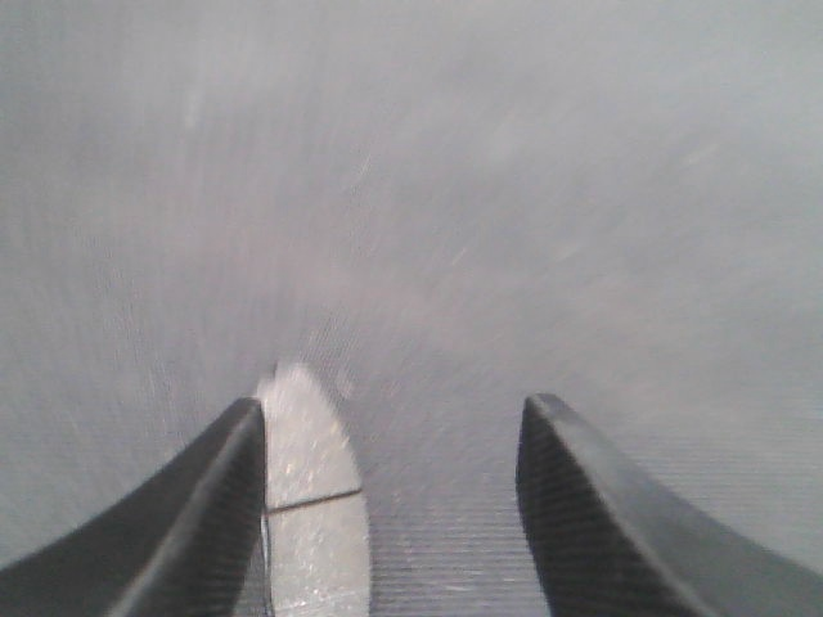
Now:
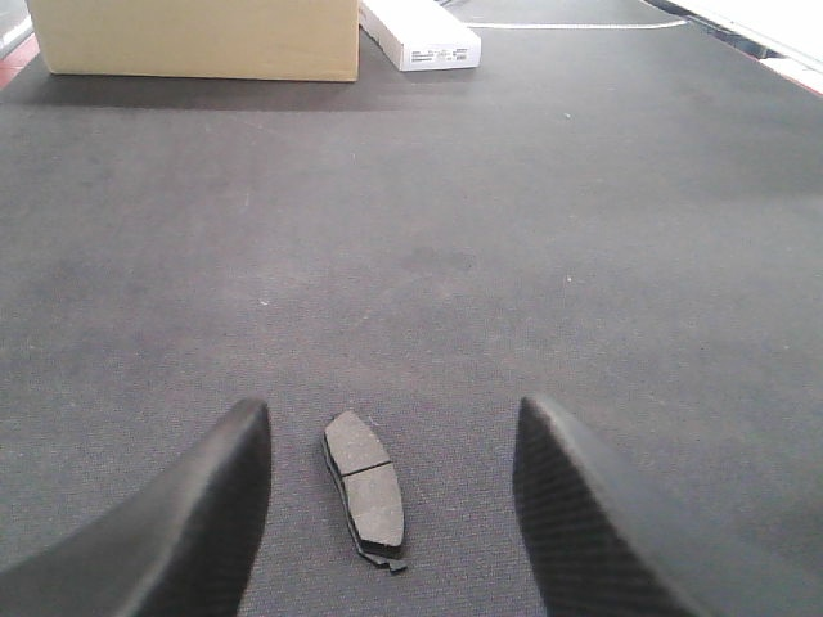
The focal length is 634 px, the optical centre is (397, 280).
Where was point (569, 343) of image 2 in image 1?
[684, 277]
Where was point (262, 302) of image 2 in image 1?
[189, 115]
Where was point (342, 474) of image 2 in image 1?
[271, 508]
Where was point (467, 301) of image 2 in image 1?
[531, 170]
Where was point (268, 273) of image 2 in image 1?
[209, 58]
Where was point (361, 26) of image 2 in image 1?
out of view
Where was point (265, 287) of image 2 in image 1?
[200, 85]
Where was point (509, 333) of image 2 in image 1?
[592, 243]
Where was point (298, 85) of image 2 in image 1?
out of view
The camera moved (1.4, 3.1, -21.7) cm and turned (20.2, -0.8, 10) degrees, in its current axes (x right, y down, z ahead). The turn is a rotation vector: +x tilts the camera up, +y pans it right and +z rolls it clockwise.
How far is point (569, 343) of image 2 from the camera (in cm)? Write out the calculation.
In image 1: (684, 277)
Lens distortion: small
Without the rotation = (684, 277) rotated by (-20.2, 0.8, -10) degrees = (724, 454)
Disparity in x = 724 - 569 = 155 px
Pixels from centre = 724 - 397 = 327 px
Depth = (focal length · move right - pixels from centre · move ahead) / disparity = (634 · 1.4 - 327 · (-21.7)) / 155 = (887.6 - (-7095.9)) / 155 = 7983.5 / 155 = 51.5 cm
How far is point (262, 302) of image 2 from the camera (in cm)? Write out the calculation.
In image 1: (189, 115)
Lens distortion: small
Without the rotation = (189, 115) rotated by (-20.2, 0.8, -10) degrees = (197, 378)
Disparity in y = 378 - 302 = 76 px
Pixels from centre = 378 - 280 = 98 px
Depth = (focal length · move down - pixels from centre · move ahead) / disparity = (634 · 3.1 - 98 · (-21.7)) / 76 = (1965.4 - (-2126.6)) / 76 = 4092 / 76 = 53.8 cm
